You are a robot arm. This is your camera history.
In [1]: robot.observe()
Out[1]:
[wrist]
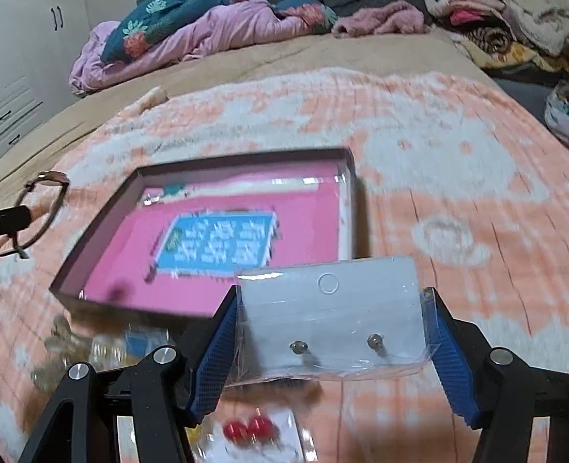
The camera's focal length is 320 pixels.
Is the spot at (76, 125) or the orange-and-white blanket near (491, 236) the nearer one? the orange-and-white blanket near (491, 236)
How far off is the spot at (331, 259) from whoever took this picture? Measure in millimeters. 281 mm
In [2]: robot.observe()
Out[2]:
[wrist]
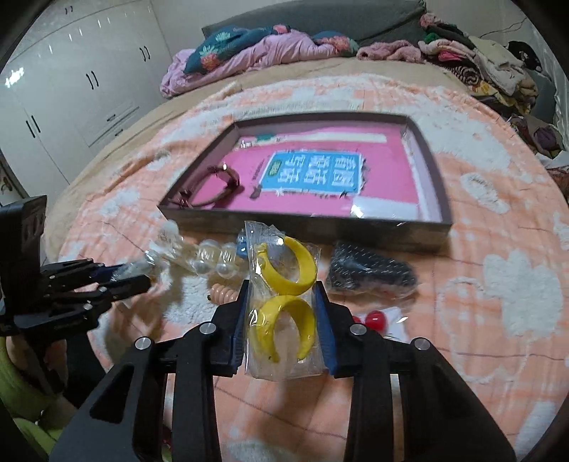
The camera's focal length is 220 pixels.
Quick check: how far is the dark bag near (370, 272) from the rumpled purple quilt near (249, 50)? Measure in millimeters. 1596 mm
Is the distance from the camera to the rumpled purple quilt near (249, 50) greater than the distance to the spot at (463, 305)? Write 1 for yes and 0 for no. 1
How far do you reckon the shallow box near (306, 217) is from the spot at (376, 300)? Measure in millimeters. 86 mm
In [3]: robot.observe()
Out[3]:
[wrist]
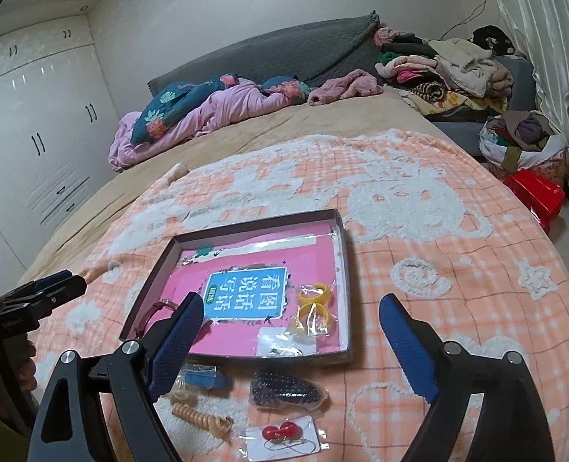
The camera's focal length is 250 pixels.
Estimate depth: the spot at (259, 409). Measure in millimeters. 204 mm
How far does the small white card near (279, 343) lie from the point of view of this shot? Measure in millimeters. 244 mm
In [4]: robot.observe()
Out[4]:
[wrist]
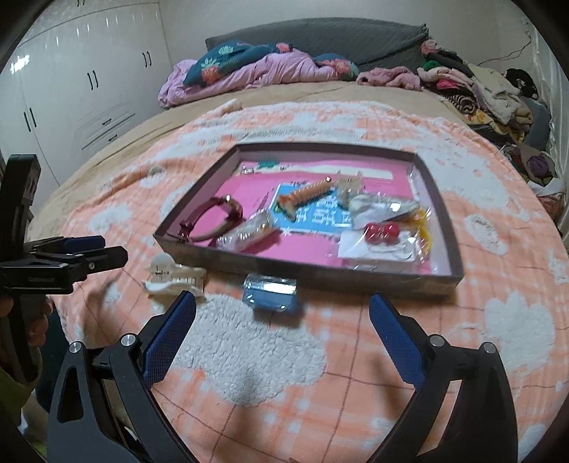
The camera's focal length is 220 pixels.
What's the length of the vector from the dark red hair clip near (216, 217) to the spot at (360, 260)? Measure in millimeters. 182 mm
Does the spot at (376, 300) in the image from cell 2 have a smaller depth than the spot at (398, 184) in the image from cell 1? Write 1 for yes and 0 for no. 1
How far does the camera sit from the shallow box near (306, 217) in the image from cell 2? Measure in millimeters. 169 mm
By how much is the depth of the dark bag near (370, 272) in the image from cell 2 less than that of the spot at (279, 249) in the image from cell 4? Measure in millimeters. 75 mm
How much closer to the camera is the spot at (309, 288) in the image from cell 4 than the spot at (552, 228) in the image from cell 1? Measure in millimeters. 45 mm
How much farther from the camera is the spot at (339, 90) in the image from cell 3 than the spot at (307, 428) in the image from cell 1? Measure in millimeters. 1064 mm
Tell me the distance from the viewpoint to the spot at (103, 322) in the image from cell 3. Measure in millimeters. 342 mm
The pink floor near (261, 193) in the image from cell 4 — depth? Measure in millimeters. 292 mm
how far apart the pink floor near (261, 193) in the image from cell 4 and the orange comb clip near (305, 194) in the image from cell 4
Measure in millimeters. 65 mm
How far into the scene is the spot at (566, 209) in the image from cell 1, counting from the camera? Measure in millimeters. 243 mm
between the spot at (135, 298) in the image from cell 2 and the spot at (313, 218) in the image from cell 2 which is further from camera the spot at (135, 298) in the image from cell 2
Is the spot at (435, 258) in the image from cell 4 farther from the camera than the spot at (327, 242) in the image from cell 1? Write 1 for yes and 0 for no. 0
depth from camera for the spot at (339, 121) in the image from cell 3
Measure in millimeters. 881 mm
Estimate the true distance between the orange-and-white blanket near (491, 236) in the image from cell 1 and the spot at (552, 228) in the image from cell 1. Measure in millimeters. 74 mm
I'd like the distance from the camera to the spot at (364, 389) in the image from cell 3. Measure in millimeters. 190 mm
